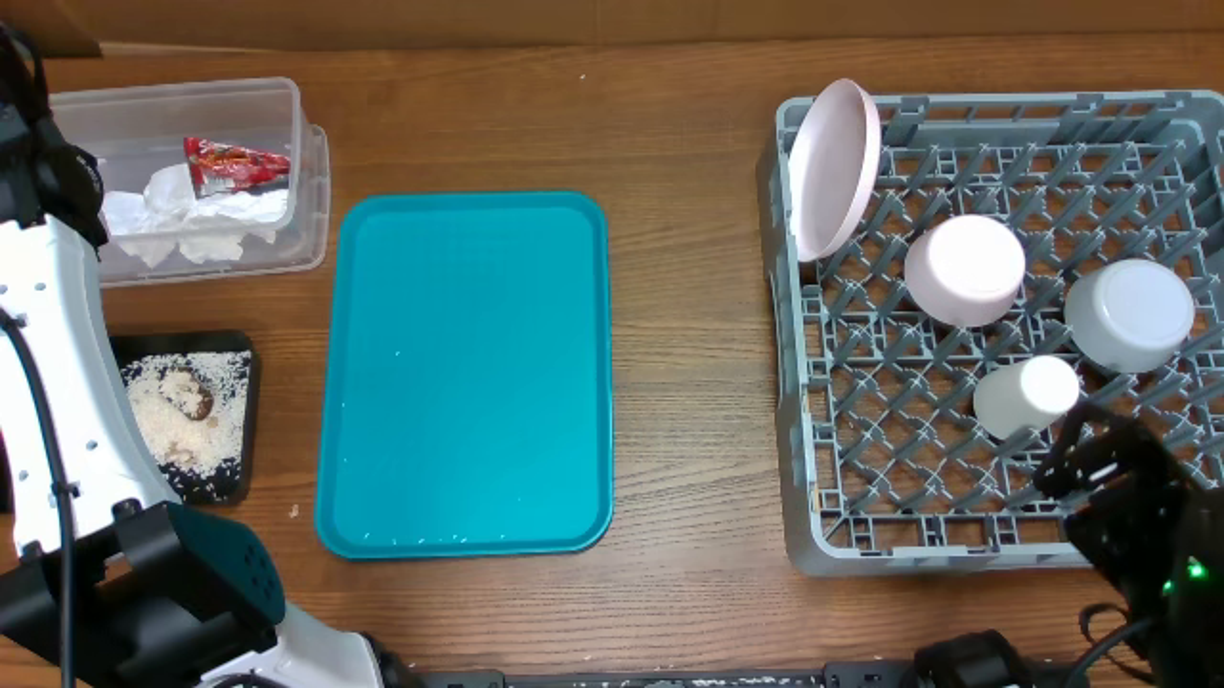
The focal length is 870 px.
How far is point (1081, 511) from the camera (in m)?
0.479
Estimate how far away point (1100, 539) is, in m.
0.475
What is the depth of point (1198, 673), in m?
0.387
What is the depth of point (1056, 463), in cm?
49.1
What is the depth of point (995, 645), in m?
0.698
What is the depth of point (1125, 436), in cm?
46.5
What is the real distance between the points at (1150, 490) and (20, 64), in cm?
70.0
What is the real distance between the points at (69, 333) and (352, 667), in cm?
32.7
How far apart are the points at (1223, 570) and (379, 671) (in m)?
0.564
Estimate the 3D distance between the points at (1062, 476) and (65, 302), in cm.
54.8
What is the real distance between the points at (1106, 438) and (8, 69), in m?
0.674
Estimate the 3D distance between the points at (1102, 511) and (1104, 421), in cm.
5.8
